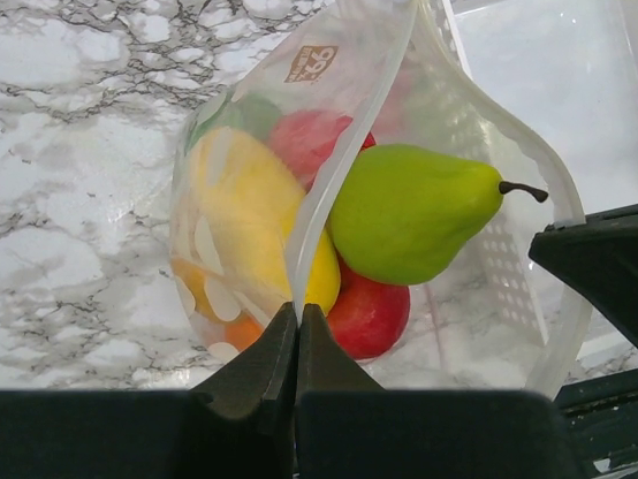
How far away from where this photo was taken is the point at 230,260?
226 mm

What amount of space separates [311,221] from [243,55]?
278 millimetres

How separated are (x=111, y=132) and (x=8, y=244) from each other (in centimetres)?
11.8

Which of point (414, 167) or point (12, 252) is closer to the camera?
point (414, 167)

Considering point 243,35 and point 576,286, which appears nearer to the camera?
point 576,286

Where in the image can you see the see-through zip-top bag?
(331, 181)

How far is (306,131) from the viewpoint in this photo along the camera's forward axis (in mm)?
241

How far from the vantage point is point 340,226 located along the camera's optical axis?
9.00 inches

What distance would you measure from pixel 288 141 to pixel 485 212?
11.0 centimetres

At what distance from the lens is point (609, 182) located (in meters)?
0.402

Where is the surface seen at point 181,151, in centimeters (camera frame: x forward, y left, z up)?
(35.0, 10.6, 6.8)

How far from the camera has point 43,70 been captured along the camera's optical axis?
0.351 m

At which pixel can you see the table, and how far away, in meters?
(66, 146), 0.354 meters

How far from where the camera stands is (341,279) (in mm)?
260

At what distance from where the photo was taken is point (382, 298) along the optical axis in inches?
10.10

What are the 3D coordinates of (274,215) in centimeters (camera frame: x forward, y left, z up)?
(22.3, 2.2, 1.1)

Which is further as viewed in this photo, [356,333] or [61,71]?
[61,71]

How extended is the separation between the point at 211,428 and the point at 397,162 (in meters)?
0.183

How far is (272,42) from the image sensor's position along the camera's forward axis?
14.55 inches
